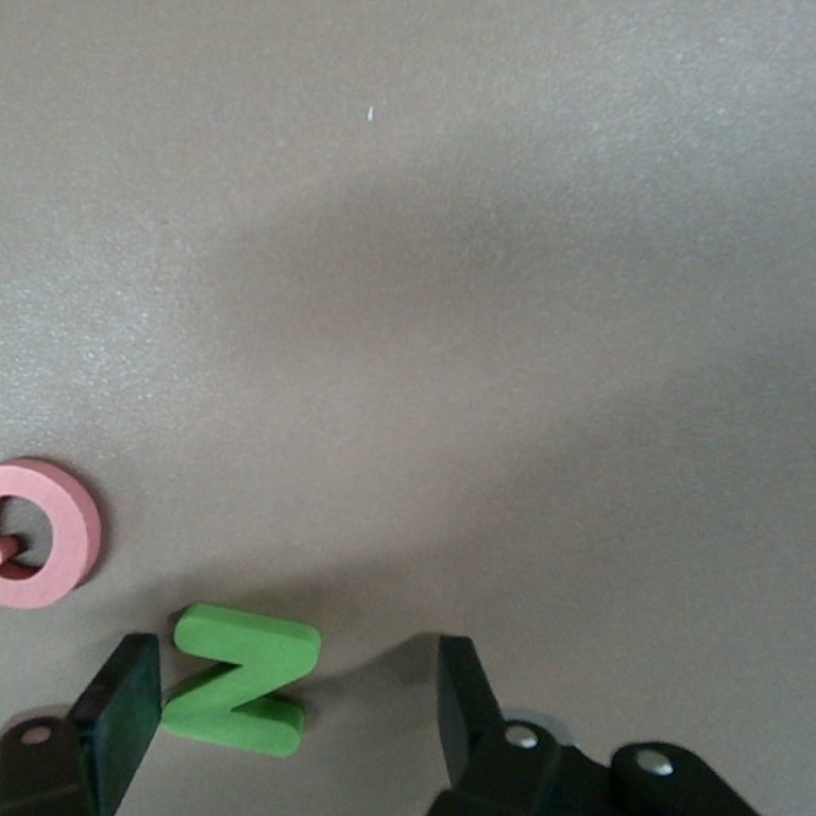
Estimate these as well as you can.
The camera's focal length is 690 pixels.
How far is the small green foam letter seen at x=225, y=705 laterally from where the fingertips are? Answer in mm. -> 15 millimeters to the left
